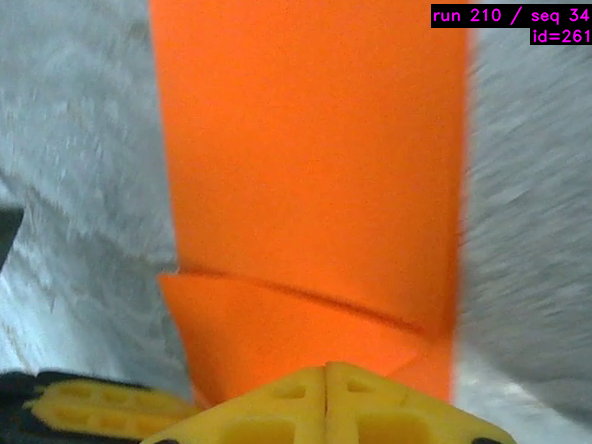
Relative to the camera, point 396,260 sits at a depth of 0.106 m.
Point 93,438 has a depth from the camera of 0.135 m.
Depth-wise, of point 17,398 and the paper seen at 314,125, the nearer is the paper seen at 314,125.
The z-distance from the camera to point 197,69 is 0.138 m.
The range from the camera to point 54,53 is 0.197 m.
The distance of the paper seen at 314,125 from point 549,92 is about 0.053 m.
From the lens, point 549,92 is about 0.078 m away.
